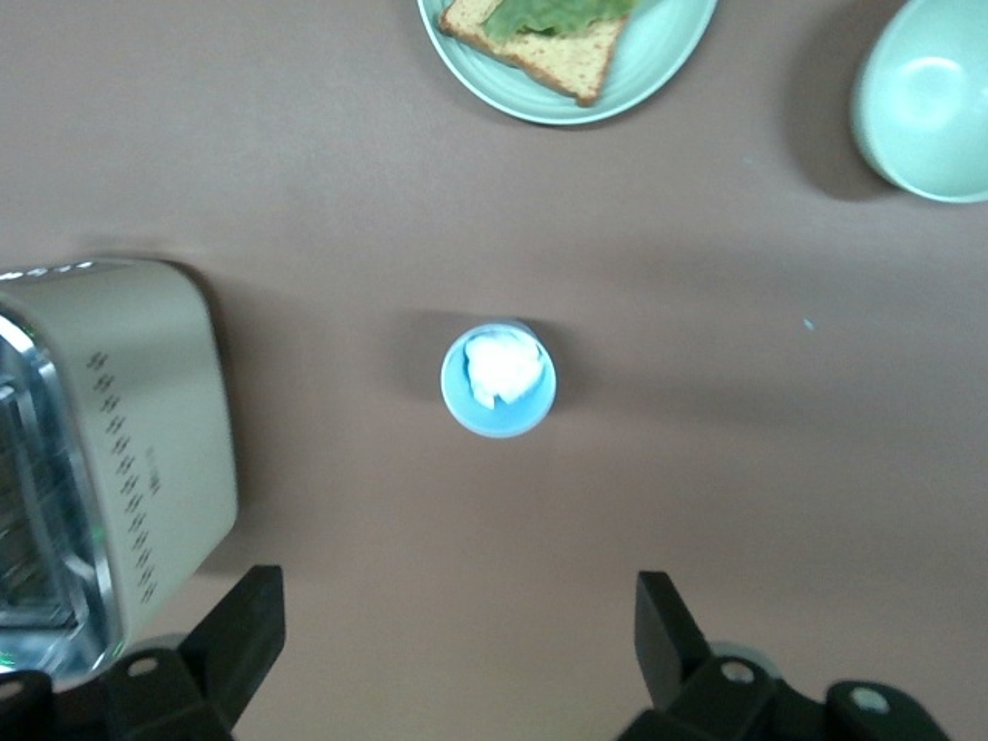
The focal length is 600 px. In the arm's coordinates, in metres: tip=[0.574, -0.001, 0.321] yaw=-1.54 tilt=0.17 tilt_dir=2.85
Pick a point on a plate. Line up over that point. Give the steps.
Plate: pixel (680, 48)
Where the gripper would land: (506, 363)
Offset right in the image ≈ 0.119 m
Offset up in the image ≈ 0.212 m
Image right, in the arm's axes = (cos(yaw), sin(yaw)) = (cos(-1.54), sin(-1.54)) = (0.031, -1.000)
Image up, in the arm's axes = (-sin(yaw), cos(yaw)) = (1.000, 0.031)
Move = offset right * image right + offset up * image up = 0.119 * (0.031, -1.000) + 0.212 * (1.000, 0.031) = (0.216, -0.112) m
New position = tip + move = (0.574, -0.001) + (0.216, -0.112) = (0.790, -0.113) m
Distance to move = sqrt(0.216^2 + (-0.112)^2) = 0.243 m
Lined up before moving (within 0.02 m)? 0.243 >= 0.02, so no
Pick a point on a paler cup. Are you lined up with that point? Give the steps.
Paler cup: pixel (497, 378)
Where the gripper would land: (506, 363)
Offset right in the image ≈ -0.006 m
Offset up in the image ≈ -0.012 m
Image right, in the arm's axes = (cos(yaw), sin(yaw)) = (cos(-1.54), sin(-1.54)) = (0.031, -1.000)
Image up, in the arm's axes = (-sin(yaw), cos(yaw)) = (1.000, 0.031)
Move = offset right * image right + offset up * image up = -0.006 * (0.031, -1.000) + (-0.012) * (1.000, 0.031) = (-0.012, 0.006) m
New position = tip + move = (0.574, -0.001) + (-0.012, 0.006) = (0.562, 0.005) m
Distance to move = sqrt((-0.012)^2 + 0.006^2) = 0.013 m
Lined up (within 0.02 m)? 0.013 < 0.02, so yes
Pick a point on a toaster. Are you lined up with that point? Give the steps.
Toaster: pixel (93, 463)
Where the gripper would land: (506, 363)
Offset right in the image ≈ -0.230 m
Offset up in the image ≈ -0.028 m
Image right, in the arm's axes = (cos(yaw), sin(yaw)) = (cos(-1.54), sin(-1.54)) = (0.031, -1.000)
Image up, in the arm's axes = (-sin(yaw), cos(yaw)) = (1.000, 0.031)
Move = offset right * image right + offset up * image up = -0.230 * (0.031, -1.000) + (-0.028) * (1.000, 0.031) = (-0.035, 0.229) m
New position = tip + move = (0.574, -0.001) + (-0.035, 0.229) = (0.539, 0.228) m
Distance to move = sqrt((-0.035)^2 + 0.229^2) = 0.232 m
Lined up (within 0.02 m)? 0.232 >= 0.02, so no
